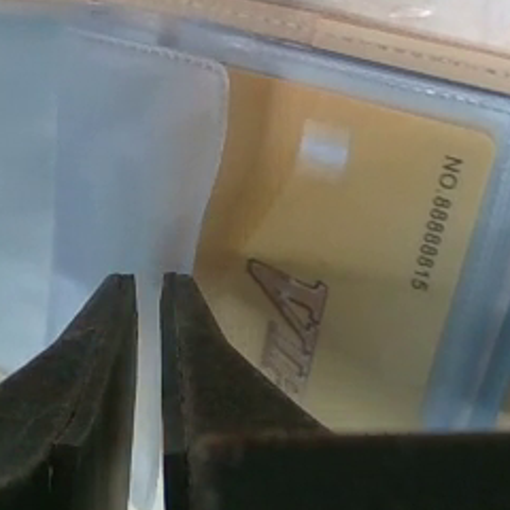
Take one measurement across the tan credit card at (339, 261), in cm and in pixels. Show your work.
Physical size ≈ 4.7 cm
Edge pixels: (205, 226), (454, 291)
Size in the image = sqrt((454 - 205)^2 + (291 - 226)^2) = 257 px
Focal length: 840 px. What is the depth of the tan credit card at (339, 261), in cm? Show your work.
Distance from the camera = focal length * physical size / size in the image = 840 * 4.7 / 257 = 15.4 cm
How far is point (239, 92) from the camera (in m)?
0.152
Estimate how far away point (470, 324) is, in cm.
14.6
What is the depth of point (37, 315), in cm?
18.9
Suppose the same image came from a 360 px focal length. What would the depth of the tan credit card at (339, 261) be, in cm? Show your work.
Distance from the camera = focal length * physical size / size in the image = 360 * 4.7 / 257 = 6.6 cm
